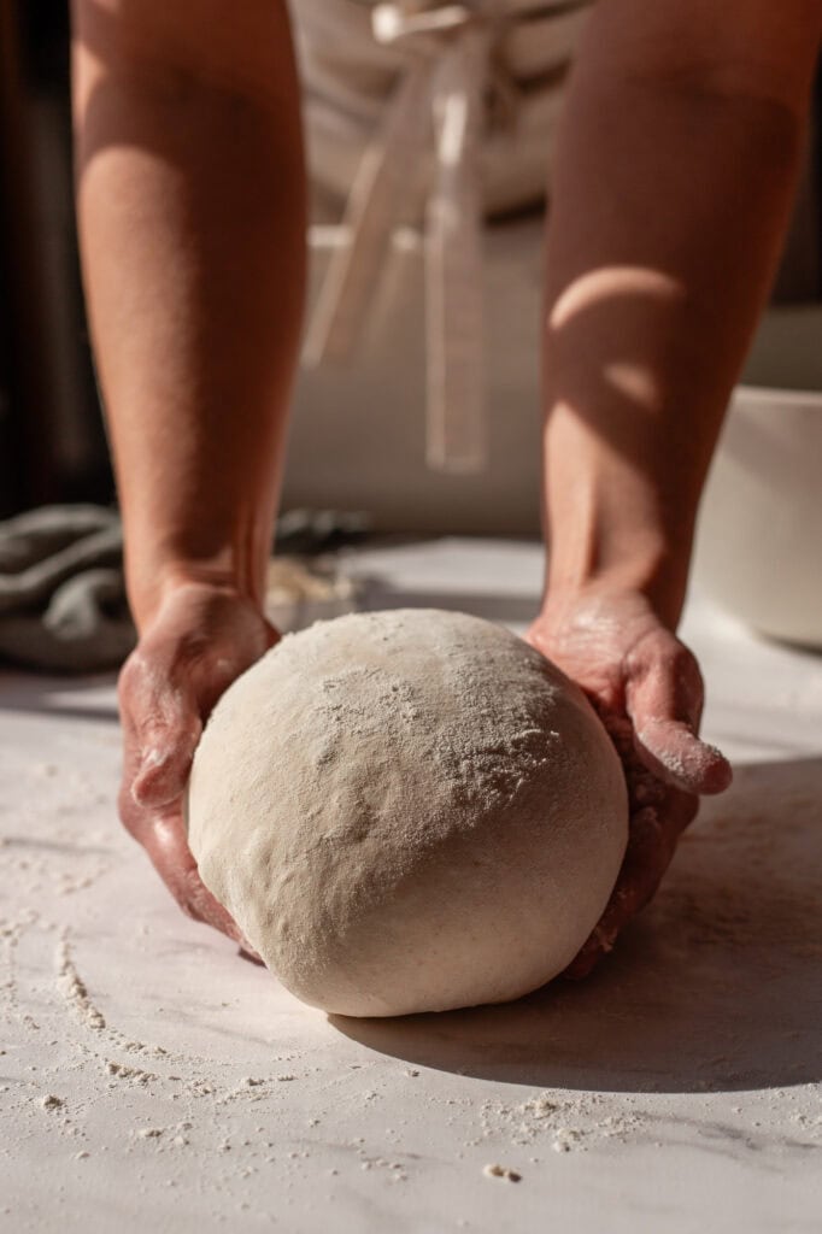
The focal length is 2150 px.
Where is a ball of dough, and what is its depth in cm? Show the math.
Pixel: (406, 814)
Edges: (195, 765), (621, 858)
Size in the image = √((621 - 195)² + (858 - 765)²) = 436 px
Actual size ≈ 18.0 cm
Depth = focal length · actual size / size in the image = 2150 · 18.0 / 436 = 88.8 cm
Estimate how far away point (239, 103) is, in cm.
115.5
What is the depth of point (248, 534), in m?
1.097
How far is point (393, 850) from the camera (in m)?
0.865
